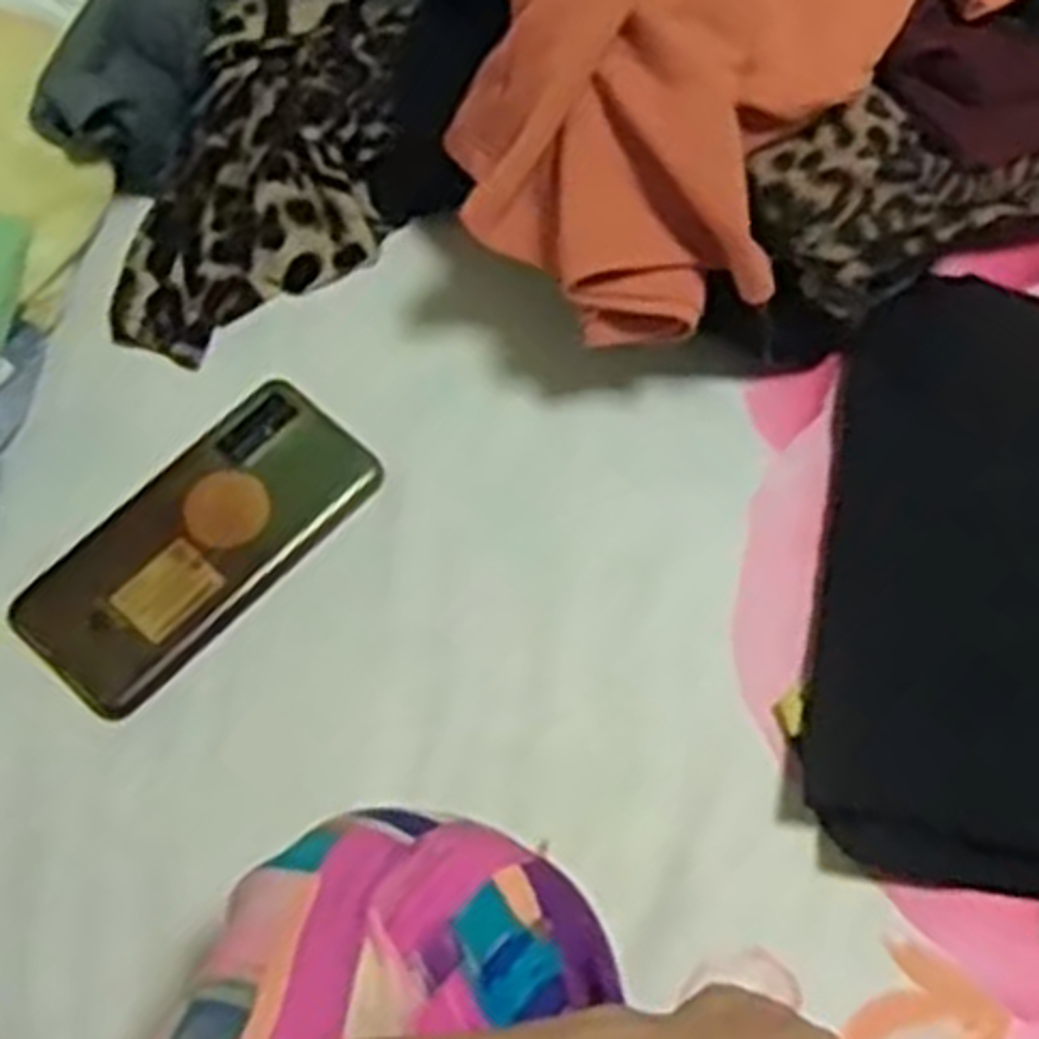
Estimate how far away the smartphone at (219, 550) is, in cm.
66.1
